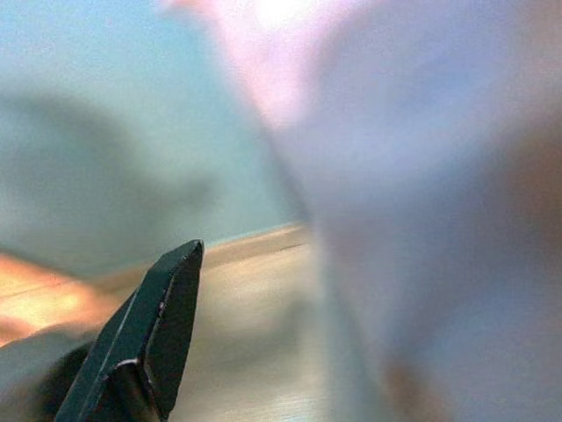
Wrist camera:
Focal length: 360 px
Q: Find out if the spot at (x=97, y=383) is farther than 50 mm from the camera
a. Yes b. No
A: a
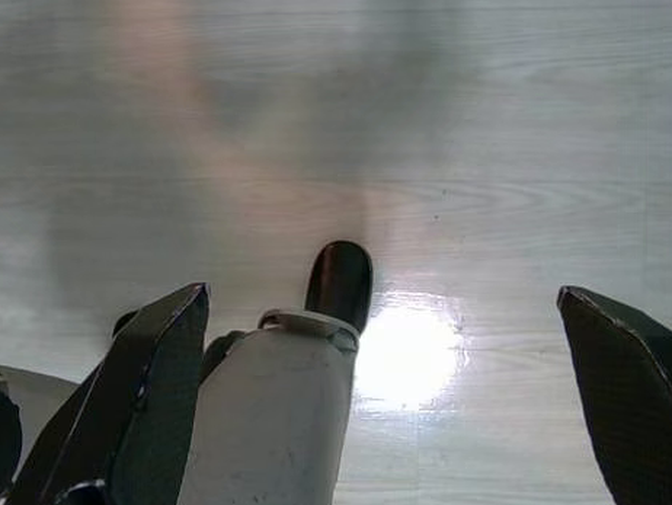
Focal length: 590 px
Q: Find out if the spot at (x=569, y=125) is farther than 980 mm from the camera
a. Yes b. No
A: b
